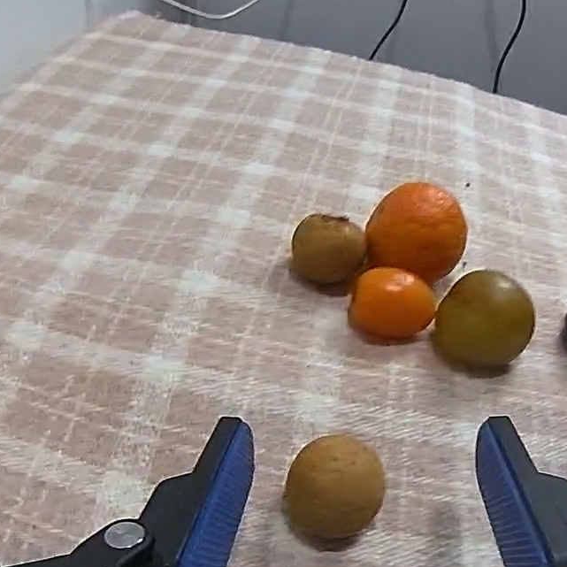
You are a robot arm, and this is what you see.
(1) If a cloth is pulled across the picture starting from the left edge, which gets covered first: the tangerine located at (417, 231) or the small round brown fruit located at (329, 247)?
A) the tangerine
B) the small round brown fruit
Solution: B)
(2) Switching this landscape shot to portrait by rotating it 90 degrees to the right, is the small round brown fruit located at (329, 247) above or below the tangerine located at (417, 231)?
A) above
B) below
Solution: A)
